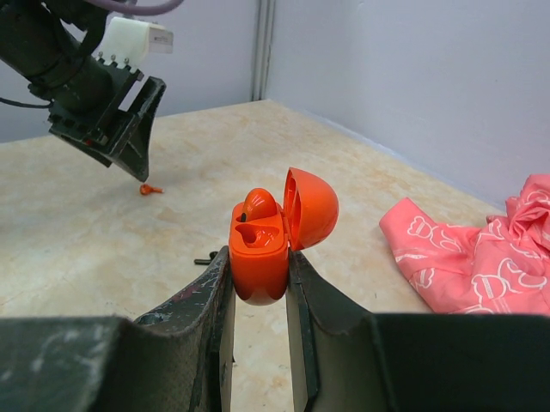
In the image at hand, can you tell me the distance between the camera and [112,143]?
0.336 m

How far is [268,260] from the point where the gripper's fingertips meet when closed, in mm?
41

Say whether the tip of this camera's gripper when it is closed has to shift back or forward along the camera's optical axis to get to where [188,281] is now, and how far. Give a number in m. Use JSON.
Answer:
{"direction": "forward", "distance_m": 0.211}

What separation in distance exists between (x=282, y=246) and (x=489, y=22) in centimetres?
58.6

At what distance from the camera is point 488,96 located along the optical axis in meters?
0.536

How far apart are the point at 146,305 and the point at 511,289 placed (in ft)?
1.123

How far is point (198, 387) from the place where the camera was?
0.063 m

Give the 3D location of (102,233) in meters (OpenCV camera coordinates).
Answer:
(-0.209, 0.029, 0.406)

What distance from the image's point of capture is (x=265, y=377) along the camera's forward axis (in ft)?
0.934

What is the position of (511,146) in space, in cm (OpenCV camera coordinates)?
(37.8, -10.0, 53.2)

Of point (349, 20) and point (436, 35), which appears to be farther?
point (349, 20)

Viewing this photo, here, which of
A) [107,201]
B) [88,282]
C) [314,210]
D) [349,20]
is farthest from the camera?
[349,20]

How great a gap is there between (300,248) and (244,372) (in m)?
0.217

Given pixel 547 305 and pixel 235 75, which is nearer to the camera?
pixel 547 305

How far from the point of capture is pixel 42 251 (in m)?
0.371

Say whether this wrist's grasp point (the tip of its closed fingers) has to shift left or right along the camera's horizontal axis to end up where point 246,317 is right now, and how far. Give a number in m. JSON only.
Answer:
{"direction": "left", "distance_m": 0.025}

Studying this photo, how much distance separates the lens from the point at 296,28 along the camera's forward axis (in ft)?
2.588

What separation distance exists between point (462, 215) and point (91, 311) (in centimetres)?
52.9

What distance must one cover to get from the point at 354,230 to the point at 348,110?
385mm

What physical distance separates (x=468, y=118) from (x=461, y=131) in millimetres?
26

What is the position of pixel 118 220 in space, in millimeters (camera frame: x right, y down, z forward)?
(-200, 15, 428)

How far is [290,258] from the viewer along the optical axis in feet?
0.418

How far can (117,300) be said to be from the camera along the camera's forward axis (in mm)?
330

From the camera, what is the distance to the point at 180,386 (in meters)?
0.056

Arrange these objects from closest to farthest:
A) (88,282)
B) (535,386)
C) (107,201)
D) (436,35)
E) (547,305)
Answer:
1. (535,386)
2. (547,305)
3. (88,282)
4. (107,201)
5. (436,35)

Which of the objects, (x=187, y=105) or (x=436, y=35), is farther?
(x=187, y=105)

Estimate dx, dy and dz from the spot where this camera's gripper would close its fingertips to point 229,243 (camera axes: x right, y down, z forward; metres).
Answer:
(-0.012, -0.008, -0.032)
